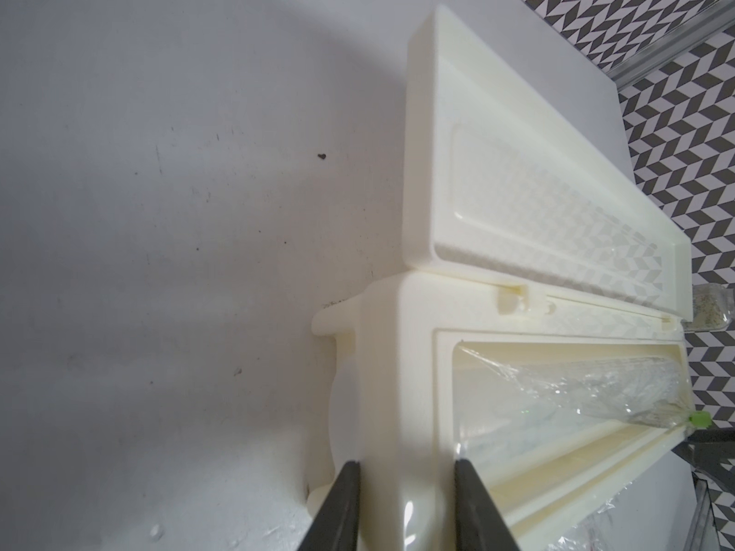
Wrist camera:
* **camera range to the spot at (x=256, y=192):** 0.146 metres
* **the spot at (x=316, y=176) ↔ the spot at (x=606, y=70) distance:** 0.700 metres
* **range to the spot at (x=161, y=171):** 0.126 metres
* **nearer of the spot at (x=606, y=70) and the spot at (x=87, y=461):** The spot at (x=87, y=461)
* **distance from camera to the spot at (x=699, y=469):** 0.224 metres
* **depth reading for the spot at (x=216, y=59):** 0.147 metres
